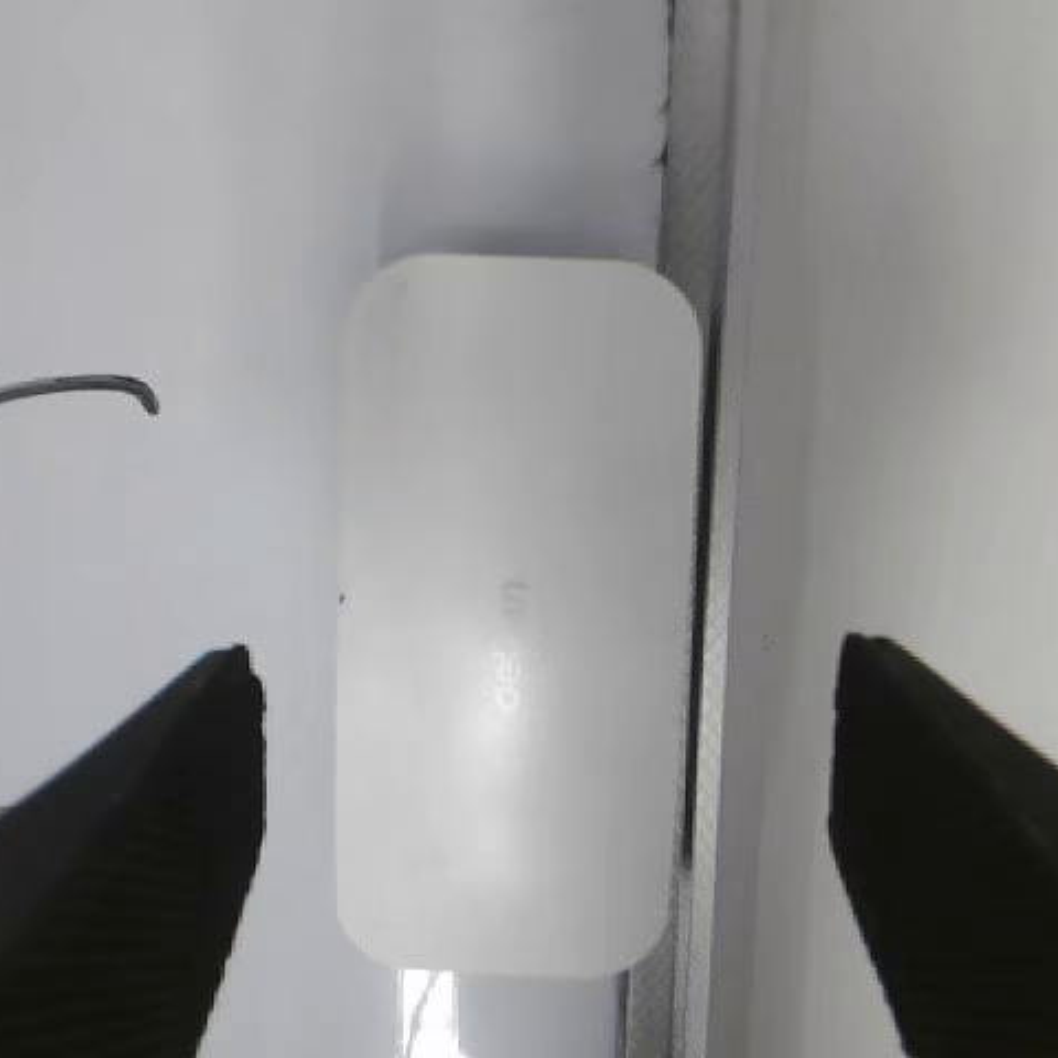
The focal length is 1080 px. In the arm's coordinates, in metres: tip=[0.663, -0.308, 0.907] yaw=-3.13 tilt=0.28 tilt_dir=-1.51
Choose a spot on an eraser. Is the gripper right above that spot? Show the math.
Eraser: pixel (516, 620)
Spot straight below the gripper: (541, 556)
Offset right in the image ≈ -0.004 m
Offset up in the image ≈ -0.013 m
Image right, in the arm's axes = (cos(yaw), sin(yaw)) = (cos(-3.13), sin(-3.13)) = (-1.000, -0.012)
Image up, in the arm's axes = (-sin(yaw), cos(yaw)) = (0.012, -1.000)
Move = offset right × image right + offset up × image up = -0.004 × (-1.000, -0.012) + (-0.013) × (0.012, -1.000) = (0.004, 0.013) m
Target = tip + move = (0.663, -0.308) + (0.004, 0.013) = (0.667, -0.295) m
Distance to move = √(0.004² + 0.013²) = 0.014 m
Lined up (within 0.02 m)? 0.014 < 0.02, so yes
